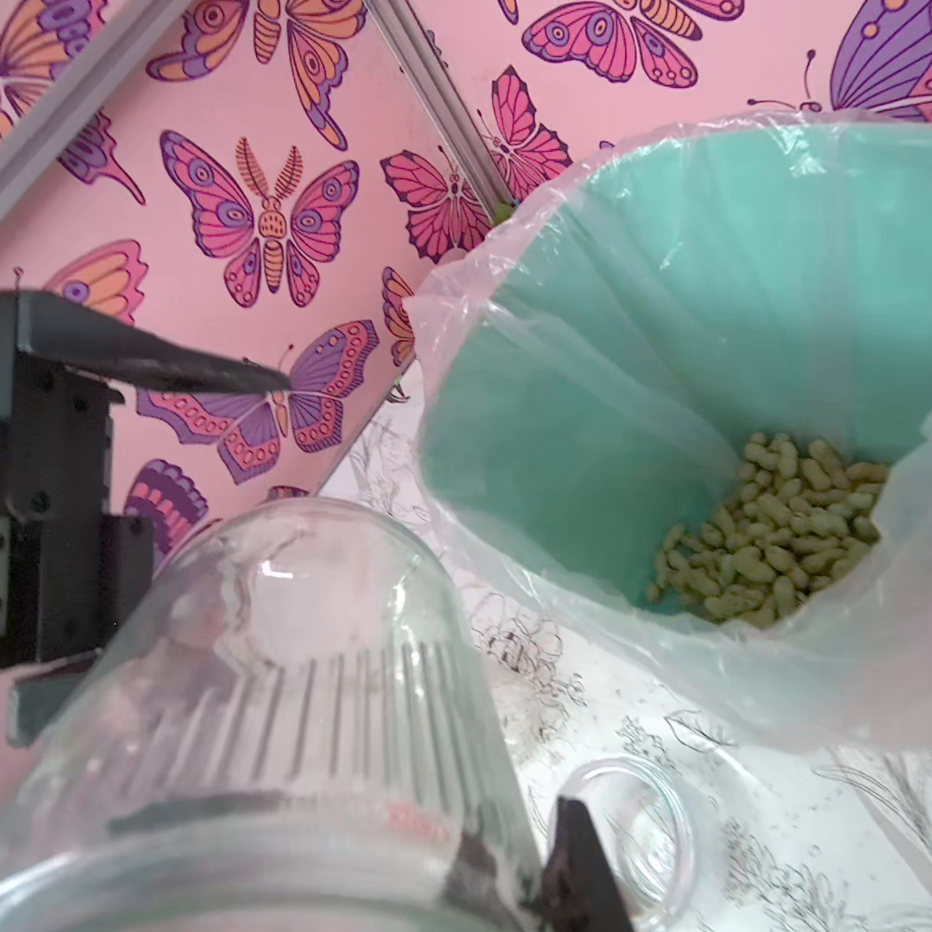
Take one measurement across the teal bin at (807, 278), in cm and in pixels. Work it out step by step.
Real size ~ 24.0 cm
Opposite edges: (759, 115), (803, 746)
Size in the image = sqrt((803 - 759)**2 + (746 - 115)**2) = 633 px
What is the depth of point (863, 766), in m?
0.35
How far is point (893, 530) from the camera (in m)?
0.15
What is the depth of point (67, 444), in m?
0.21
